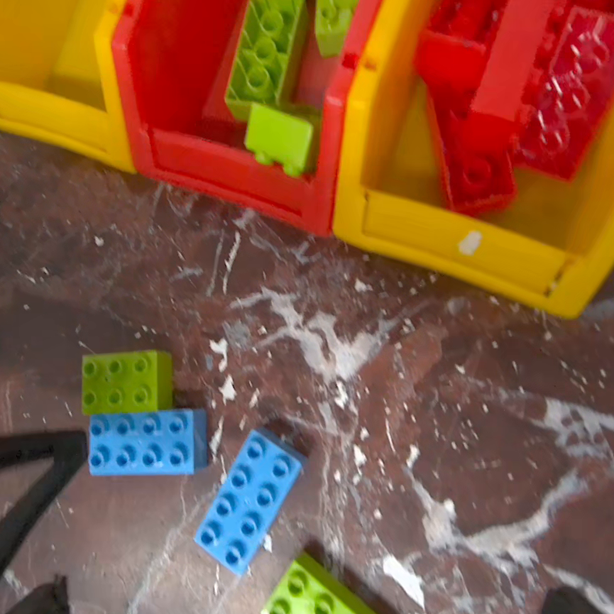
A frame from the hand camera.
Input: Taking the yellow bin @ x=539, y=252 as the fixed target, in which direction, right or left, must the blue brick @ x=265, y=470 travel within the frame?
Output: Right.
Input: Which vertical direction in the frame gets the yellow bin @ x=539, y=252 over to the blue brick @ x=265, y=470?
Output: Down.
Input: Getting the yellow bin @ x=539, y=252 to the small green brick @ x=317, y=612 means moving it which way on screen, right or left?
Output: Left.
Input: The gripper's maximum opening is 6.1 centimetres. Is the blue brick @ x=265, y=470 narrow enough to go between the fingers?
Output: Yes.
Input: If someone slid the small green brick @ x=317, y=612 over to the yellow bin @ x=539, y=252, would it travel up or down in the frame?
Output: Up.
